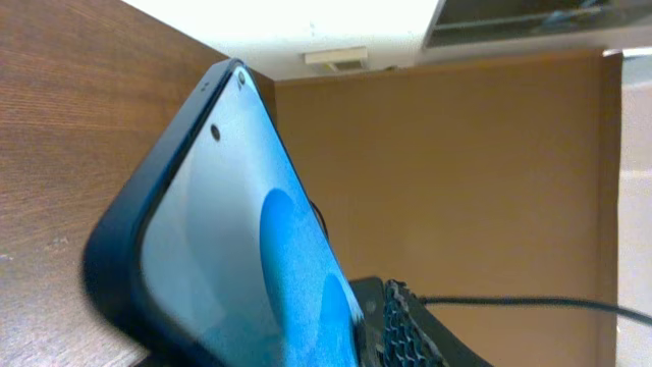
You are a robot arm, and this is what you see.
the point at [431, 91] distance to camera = 794 millimeters
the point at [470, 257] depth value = 816 millimeters
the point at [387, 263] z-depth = 867 millimeters
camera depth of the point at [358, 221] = 873 millimeters
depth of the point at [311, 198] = 898 millimeters
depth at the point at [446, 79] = 783 millimeters
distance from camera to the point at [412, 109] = 809 millimeters
